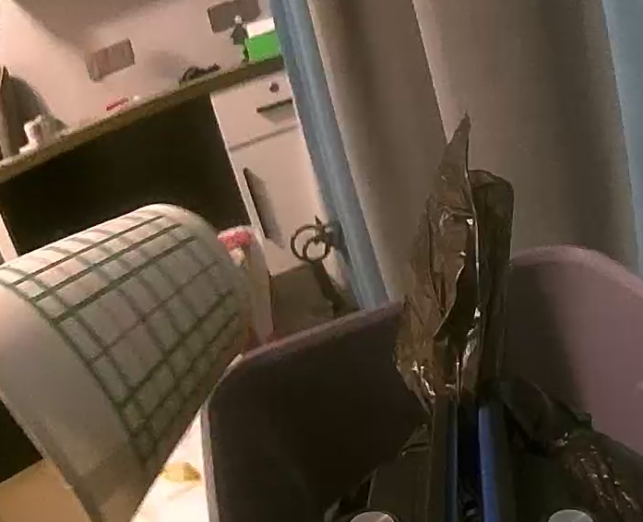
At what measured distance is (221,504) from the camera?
0.215 meters

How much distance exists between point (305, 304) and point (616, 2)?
1.228 meters

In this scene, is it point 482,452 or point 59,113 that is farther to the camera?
point 59,113

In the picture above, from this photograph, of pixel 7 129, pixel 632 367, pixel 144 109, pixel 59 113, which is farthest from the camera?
pixel 59 113

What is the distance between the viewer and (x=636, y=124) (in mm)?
241

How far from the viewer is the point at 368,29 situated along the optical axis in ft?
1.316

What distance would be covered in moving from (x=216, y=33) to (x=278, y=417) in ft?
6.006

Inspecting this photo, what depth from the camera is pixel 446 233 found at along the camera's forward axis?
5.15 inches

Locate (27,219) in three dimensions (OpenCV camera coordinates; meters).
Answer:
(-0.897, -0.127, 1.552)

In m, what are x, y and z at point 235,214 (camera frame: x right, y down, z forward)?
(-0.241, -0.128, 1.572)

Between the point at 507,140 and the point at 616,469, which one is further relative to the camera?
the point at 507,140

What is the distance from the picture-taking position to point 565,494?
0.081 m

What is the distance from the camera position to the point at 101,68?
185.9 centimetres

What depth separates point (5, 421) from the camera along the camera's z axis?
12.5cm

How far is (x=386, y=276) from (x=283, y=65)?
102.9cm

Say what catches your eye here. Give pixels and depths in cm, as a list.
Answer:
- crumpled black plastic bag (456, 274): 12.6 cm

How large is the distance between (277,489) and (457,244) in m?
0.205

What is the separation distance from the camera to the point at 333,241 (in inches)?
52.59
